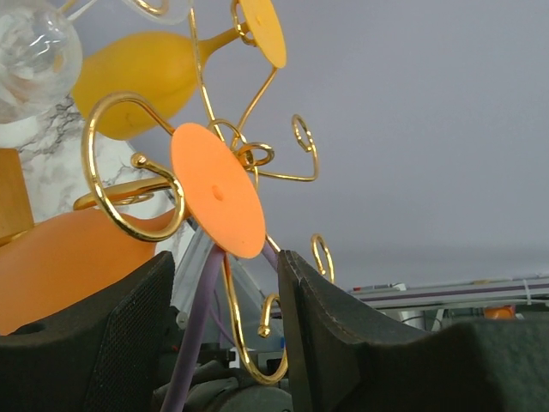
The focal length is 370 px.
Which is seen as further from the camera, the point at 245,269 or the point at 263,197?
the point at 245,269

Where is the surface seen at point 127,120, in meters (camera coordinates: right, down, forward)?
(-0.131, -0.076, 0.321)

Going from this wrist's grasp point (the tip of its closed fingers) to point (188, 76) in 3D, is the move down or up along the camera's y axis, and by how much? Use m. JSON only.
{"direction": "up", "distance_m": 0.127}

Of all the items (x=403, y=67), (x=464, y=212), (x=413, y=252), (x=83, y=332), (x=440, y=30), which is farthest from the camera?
(x=413, y=252)

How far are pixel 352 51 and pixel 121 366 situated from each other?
0.484 meters

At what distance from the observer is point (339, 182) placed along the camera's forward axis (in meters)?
0.623

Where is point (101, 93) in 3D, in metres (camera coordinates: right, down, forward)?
(-0.147, -0.096, 0.305)

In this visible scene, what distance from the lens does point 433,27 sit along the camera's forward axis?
1.471 ft

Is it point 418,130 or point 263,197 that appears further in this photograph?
point 263,197

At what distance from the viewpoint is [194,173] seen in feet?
0.578

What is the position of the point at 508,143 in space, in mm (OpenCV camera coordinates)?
(314, -84, 527)

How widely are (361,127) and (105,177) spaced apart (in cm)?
38.4

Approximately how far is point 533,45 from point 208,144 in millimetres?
435

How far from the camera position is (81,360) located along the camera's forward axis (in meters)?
0.060

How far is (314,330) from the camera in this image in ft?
0.265

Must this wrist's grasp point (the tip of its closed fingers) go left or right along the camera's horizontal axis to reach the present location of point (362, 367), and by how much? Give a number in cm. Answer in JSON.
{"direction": "right", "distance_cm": 3.2}

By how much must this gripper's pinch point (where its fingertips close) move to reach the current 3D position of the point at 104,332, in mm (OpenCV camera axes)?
(-15, 5, -75)

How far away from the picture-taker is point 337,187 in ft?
2.069

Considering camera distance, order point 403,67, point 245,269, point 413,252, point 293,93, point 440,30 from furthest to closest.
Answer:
point 245,269 → point 413,252 → point 293,93 → point 403,67 → point 440,30

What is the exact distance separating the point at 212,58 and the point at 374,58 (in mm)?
218

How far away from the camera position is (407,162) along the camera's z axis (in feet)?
1.884

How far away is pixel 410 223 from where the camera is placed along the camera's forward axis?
0.653 meters

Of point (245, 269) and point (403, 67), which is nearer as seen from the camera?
point (403, 67)

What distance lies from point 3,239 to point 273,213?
0.442m

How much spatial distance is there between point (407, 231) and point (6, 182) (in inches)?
23.66

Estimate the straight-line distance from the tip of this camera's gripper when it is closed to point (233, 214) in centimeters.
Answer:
4.6

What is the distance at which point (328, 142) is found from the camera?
0.576 m
